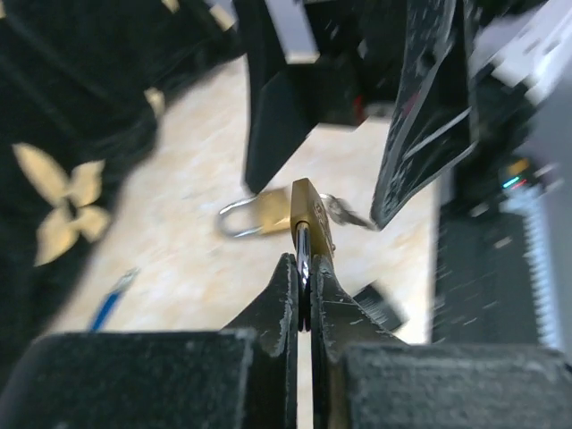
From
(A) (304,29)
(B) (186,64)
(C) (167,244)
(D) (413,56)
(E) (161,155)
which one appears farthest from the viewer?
(A) (304,29)

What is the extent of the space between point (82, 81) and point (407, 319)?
47.5cm

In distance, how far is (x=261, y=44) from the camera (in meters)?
0.231

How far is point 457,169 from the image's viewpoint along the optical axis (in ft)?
1.752

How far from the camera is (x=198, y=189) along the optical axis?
549 mm

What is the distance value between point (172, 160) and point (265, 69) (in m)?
0.382

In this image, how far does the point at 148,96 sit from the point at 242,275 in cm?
30.8

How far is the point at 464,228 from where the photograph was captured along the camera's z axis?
488 mm

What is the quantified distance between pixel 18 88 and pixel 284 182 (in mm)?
322

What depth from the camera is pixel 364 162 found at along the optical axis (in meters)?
0.568

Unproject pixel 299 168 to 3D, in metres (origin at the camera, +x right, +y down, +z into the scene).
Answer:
(0.021, -0.067, 0.565)

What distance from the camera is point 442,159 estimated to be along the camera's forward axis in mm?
210

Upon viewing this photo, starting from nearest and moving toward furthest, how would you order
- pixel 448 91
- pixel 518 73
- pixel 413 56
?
pixel 413 56 → pixel 448 91 → pixel 518 73

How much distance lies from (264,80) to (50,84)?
33.3 centimetres

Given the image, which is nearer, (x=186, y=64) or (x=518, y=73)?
(x=518, y=73)

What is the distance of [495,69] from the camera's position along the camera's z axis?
427 mm

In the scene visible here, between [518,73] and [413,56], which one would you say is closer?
[413,56]

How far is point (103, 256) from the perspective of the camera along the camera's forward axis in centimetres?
49.1

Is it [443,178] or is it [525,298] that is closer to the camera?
[525,298]

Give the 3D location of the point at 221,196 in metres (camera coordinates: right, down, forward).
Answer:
(-0.089, -0.025, 0.540)

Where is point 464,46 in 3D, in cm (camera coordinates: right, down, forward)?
(8.1, -7.7, 17.1)

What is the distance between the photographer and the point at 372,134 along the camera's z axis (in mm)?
601

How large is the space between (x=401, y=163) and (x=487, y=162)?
381 mm
